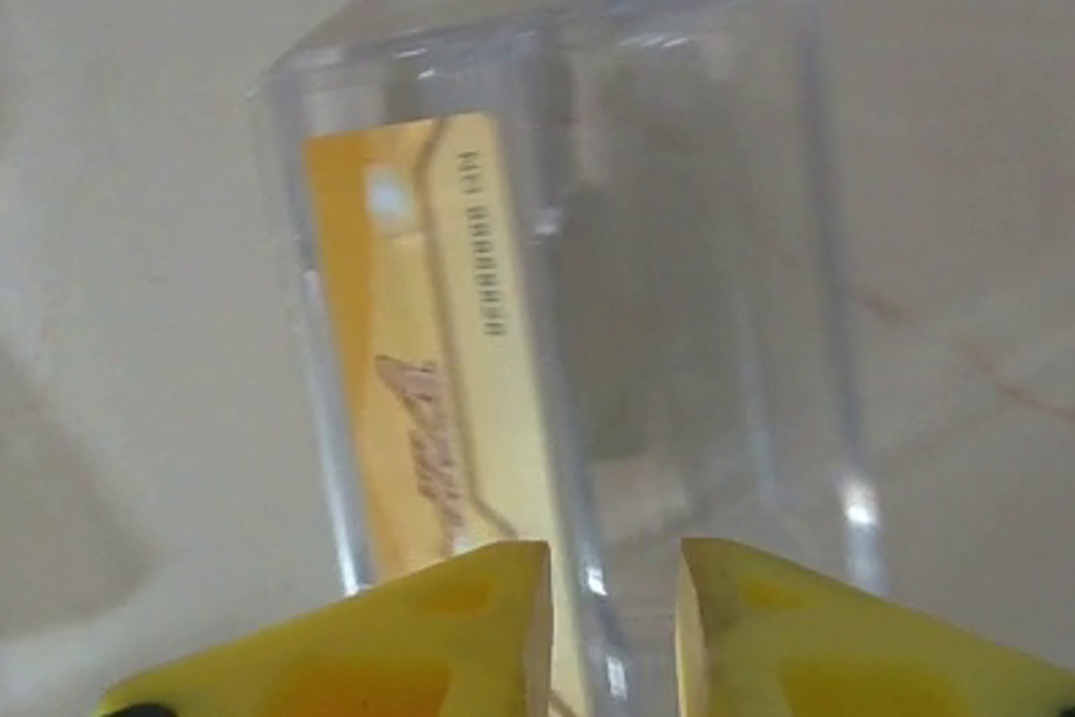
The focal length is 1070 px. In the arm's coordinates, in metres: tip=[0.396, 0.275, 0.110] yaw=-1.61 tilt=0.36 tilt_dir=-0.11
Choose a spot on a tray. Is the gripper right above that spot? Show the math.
Tray: pixel (796, 267)
Going straight down, the gripper lands at: (597, 352)
Error right in the picture ≈ 0.034 m
Error up in the picture ≈ 0.014 m
Picture right, in the arm's axes = (cos(yaw), sin(yaw)) = (cos(-1.61), sin(-1.61)) = (-0.039, -0.999)
Picture up, in the arm's axes = (-sin(yaw), cos(yaw)) = (0.999, -0.039)
Move = error right · picture right + error up · picture up = 0.034 · (-0.039, -0.999) + 0.014 · (0.999, -0.039) = (0.013, -0.035) m
Goal = tip + move = (0.396, 0.275) + (0.013, -0.035) = (0.409, 0.240) m
Length of the move = √(0.013² + (-0.035)²) = 0.037 m
Lined up (within 0.02 m)? 0.037 ≥ 0.02, so no
